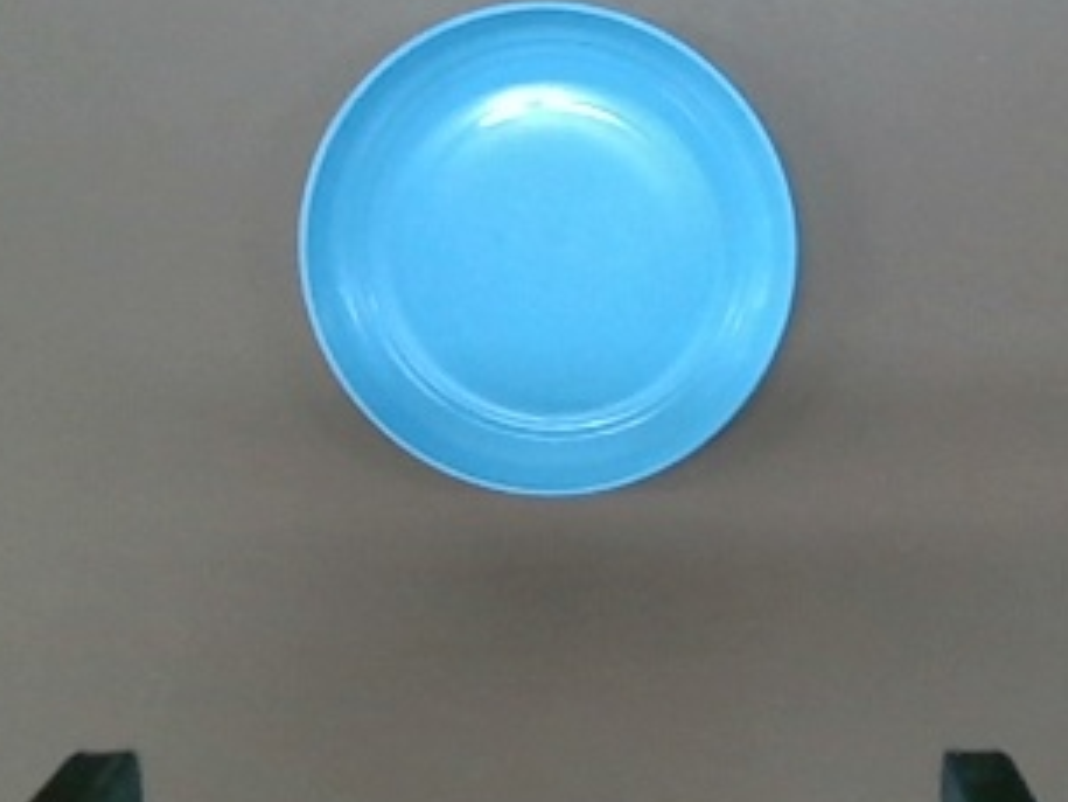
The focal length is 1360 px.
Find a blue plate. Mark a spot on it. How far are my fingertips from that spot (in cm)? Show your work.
Where the fingertips would meet: pixel (545, 780), depth ≈ 16.4 cm
Blue plate: pixel (544, 208), depth ≈ 55.7 cm
Forward = object depth - fingertip depth = 55.7 - 16.4 = 39.3 cm
Right of the fingertips ≈ -2.5 cm
Down from the fingertips ≈ -8.7 cm
Distance = √(forward² + right² + down²) = √(39.3² + (-2.5)² + (-8.7)²) = 40.3 cm
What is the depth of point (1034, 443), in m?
0.569
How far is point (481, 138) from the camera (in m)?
0.555
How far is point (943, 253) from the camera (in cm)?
56.0
